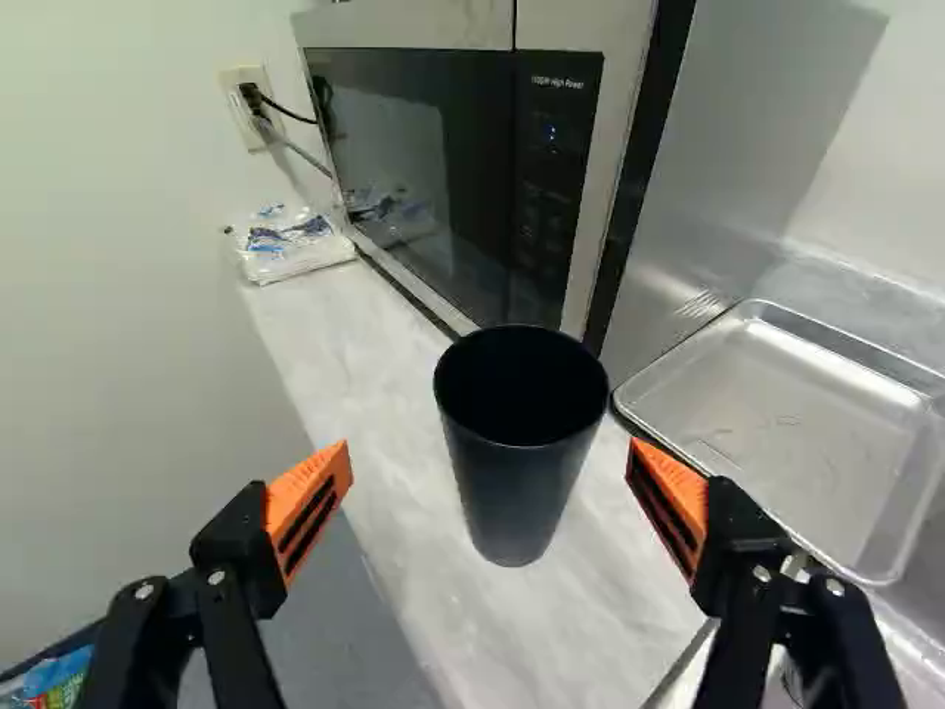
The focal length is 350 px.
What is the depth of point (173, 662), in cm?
10.1
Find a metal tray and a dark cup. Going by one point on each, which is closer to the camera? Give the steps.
Metal tray: pixel (772, 399), depth ≈ 39.6 cm
Dark cup: pixel (520, 390), depth ≈ 23.6 cm
Compare the depths: 23.6 < 39.6
Closer to the camera: dark cup
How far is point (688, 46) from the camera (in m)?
0.157
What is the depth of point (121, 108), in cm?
45.3
